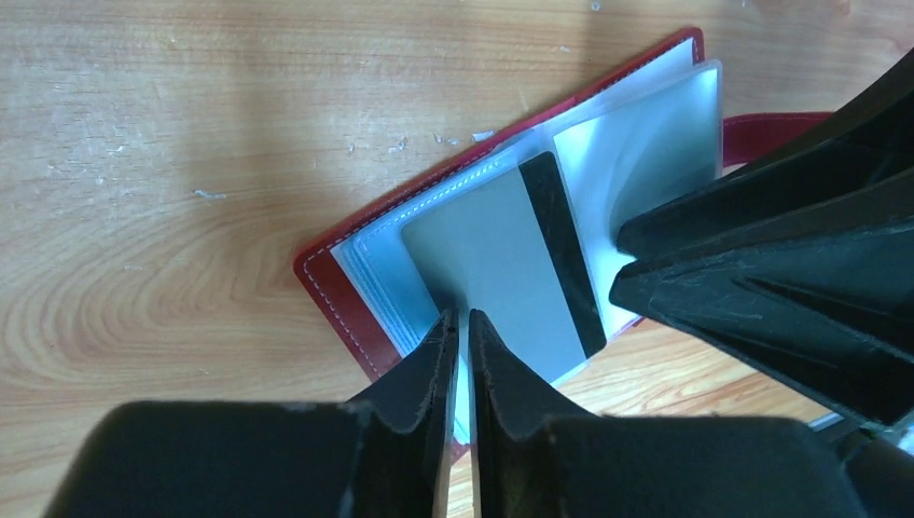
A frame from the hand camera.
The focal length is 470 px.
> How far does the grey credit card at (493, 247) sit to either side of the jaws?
1.0 centimeters right
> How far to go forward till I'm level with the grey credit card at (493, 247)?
Around 2.0 centimeters
